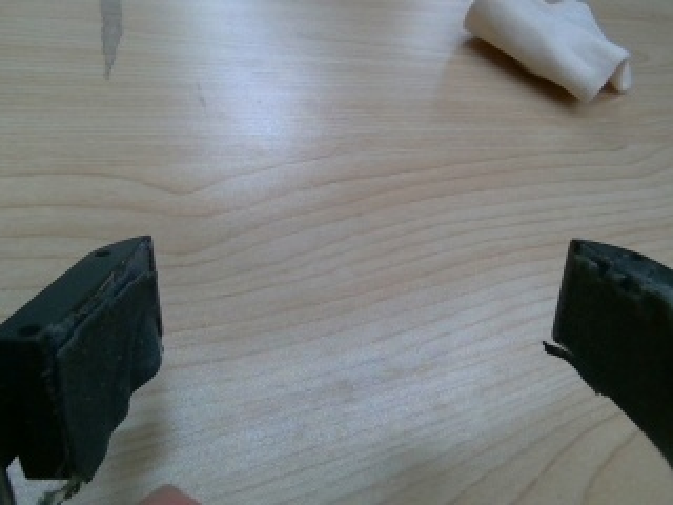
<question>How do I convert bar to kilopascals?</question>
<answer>Multiply the value in bar by 100 to get kilopascals.</answer>
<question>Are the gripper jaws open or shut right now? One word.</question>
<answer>Open</answer>
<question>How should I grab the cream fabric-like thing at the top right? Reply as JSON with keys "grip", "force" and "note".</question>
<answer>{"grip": "pinch across the bunched part", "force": "light", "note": "looks soft, so expect it to deform and check it's held before lifting"}</answer>
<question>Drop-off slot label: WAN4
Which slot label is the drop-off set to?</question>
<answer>The drop-off slot label is WAN4.</answer>
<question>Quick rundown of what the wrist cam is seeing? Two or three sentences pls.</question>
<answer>The camera looks down at a light wood-grain surface, with two black gripper fingers coming in from the left and right. There's a pale, soft-looking item near the top right and a dark grey mark near the top left. A bit of something reddish-pink just pokes in at the bottom edge.</answer>
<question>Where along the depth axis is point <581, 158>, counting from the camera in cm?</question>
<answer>About 22.0 cm</answer>
